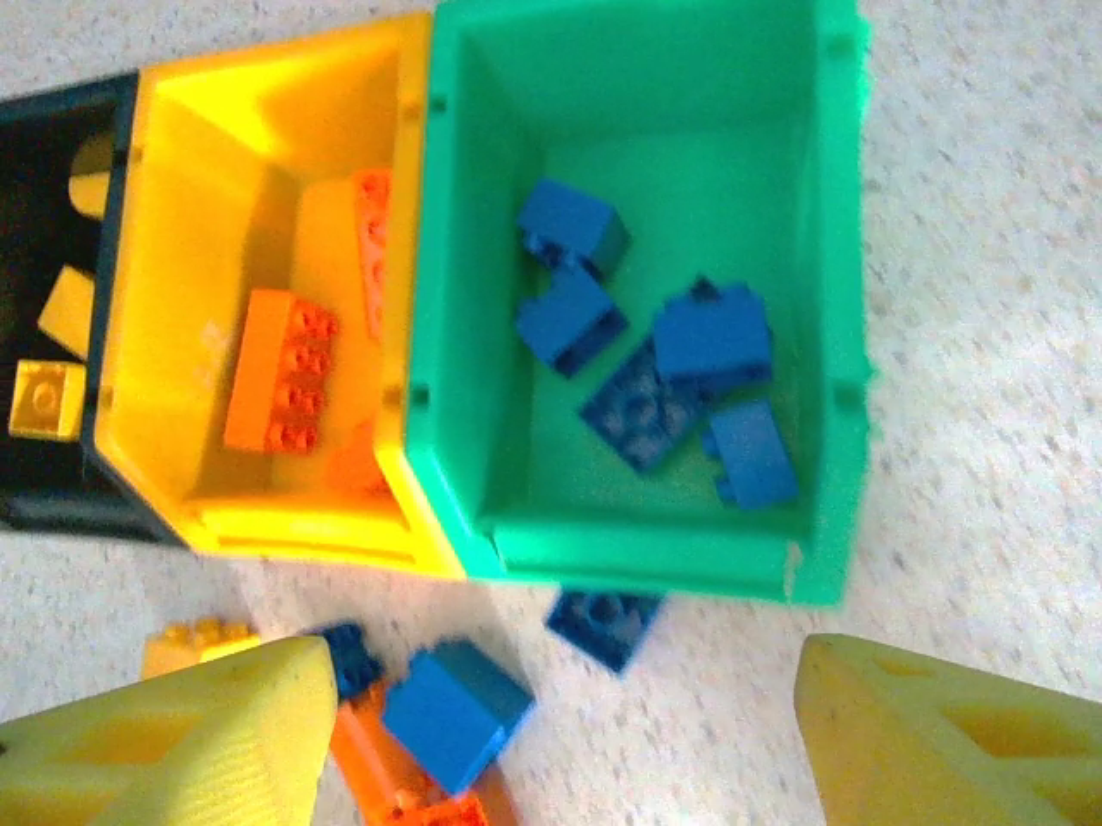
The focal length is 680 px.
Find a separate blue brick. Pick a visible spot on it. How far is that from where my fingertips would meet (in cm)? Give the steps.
Where the fingertips would meet: pixel (563, 670), depth ≈ 9.3 cm
Separate blue brick: pixel (603, 623), depth ≈ 22.7 cm
Ahead = object depth − fingertip depth = 22.7 − 9.3 = 13.4 cm
Right of the fingertips ≈ 1.5 cm
Down from the fingertips ≈ 3.4 cm
Straight-line distance = √(ahead² + right² + down²) = √(13.4² + 1.5² + 3.4²) = 13.9 cm
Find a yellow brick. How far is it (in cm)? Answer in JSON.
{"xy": [204, 642], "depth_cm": 27.2}
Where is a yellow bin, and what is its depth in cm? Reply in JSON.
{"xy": [173, 207], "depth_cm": 24.8}
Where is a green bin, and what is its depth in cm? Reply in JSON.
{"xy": [465, 258], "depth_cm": 20.5}
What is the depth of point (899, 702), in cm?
6.9
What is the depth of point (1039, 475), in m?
0.209
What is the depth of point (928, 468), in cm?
21.9
